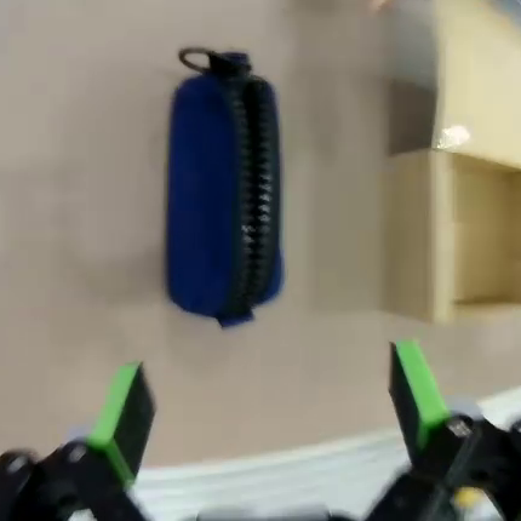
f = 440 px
- How long would the pouch seen at (222,199) be if I held it up to a ruler?
A: 33.0 centimeters
B: 14.2 centimeters
C: 21.6 centimeters
- C
